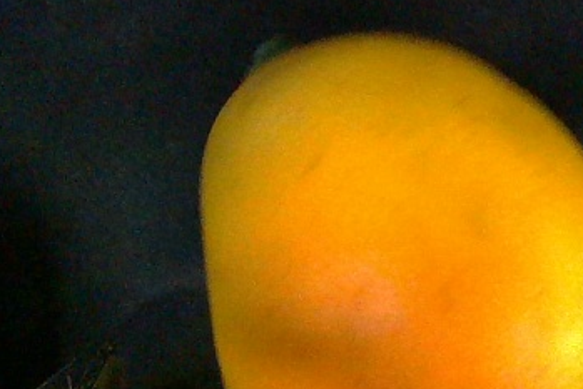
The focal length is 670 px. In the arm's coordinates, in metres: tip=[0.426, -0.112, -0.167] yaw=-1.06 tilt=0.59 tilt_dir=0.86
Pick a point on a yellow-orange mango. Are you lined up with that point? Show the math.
Yellow-orange mango: at (441, 346)
Spot straight below the gripper: (393, 367)
Error right in the picture ~ 0.009 m
Error up in the picture ~ 0.008 m
Picture right, in the arm's axes = (cos(yaw), sin(yaw)) = (cos(-1.06), sin(-1.06)) = (0.489, -0.872)
Picture up, in the arm's axes = (-sin(yaw), cos(yaw)) = (0.872, 0.489)
Move = error right * picture right + error up * picture up = 0.009 * (0.489, -0.872) + 0.008 * (0.872, 0.489) = (0.011, -0.004) m
New position = tip + move = (0.426, -0.112) + (0.011, -0.004) = (0.437, -0.116) m
Distance to move = sqrt(0.011**2 + (-0.004)**2) = 0.012 m
Lined up (within 0.02 m)? 0.012 < 0.02, so yes
